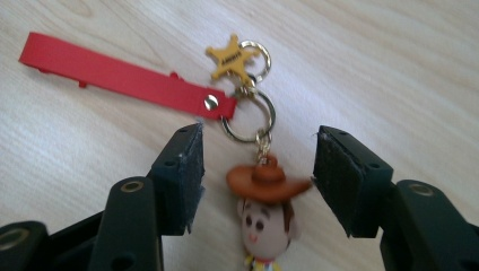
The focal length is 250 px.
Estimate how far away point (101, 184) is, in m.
0.126
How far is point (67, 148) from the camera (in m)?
0.126
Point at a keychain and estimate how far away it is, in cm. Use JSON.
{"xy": [257, 186], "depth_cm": 12.0}
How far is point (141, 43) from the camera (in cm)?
13.7
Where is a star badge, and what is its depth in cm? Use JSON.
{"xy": [231, 57], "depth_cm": 14.0}
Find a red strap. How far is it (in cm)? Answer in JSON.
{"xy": [124, 79], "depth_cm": 12.8}
